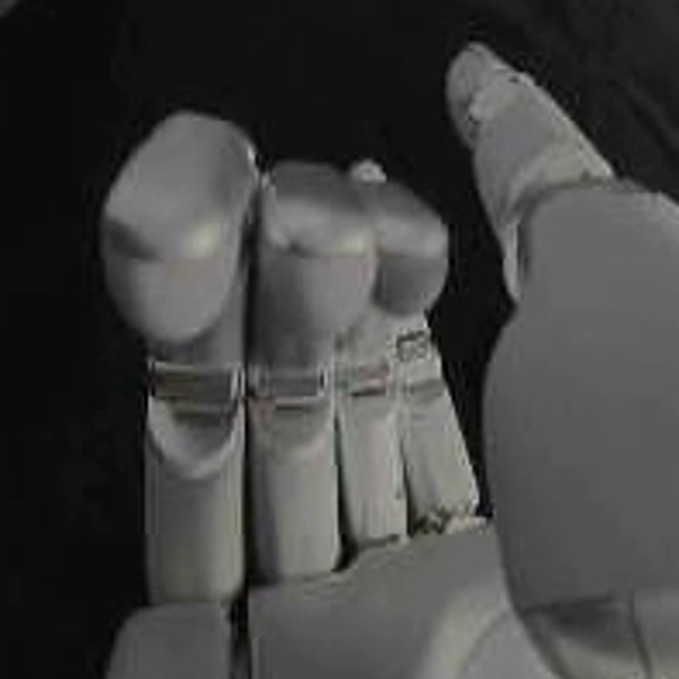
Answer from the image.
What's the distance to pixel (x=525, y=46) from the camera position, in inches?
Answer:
27.8
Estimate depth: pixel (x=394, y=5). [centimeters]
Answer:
64.0
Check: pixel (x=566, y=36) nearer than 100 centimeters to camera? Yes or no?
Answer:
Yes.
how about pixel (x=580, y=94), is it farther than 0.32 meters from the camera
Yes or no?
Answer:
Yes.
